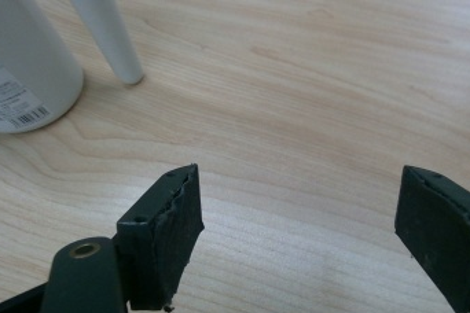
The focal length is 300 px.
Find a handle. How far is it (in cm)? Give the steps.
Position in the image: (112, 41)
Opposite edges: (98, 45), (125, 28)
Size in pixels = √((125 - 98)² + (45 - 28)²) = 32 px
Real size ≈ 1.9 cm
Depth = focal length × real size / size in pixels = 300 × 1.9 / 32 = 17.8 cm
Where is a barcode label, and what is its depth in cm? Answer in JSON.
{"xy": [6, 98], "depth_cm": 15.7}
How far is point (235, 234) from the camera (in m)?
0.16
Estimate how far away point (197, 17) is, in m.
0.24
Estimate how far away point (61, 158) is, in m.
0.18
